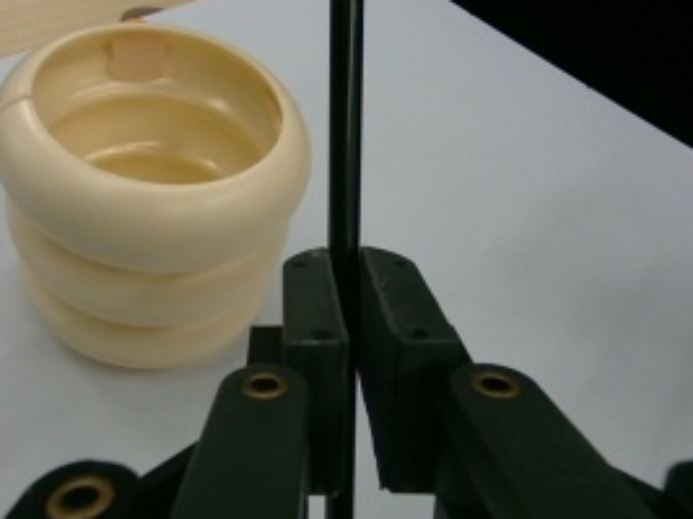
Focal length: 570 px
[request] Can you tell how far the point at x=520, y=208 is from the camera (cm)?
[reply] Roughly 36 centimeters.
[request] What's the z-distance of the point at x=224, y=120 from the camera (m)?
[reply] Its depth is about 0.23 meters.
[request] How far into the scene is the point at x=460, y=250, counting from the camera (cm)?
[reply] 32 centimeters, roughly.
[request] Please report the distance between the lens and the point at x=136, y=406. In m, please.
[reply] Its depth is about 0.21 meters.
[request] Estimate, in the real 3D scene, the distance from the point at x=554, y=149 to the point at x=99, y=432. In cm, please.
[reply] Close to 35 centimeters.
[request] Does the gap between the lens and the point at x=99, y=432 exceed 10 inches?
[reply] no
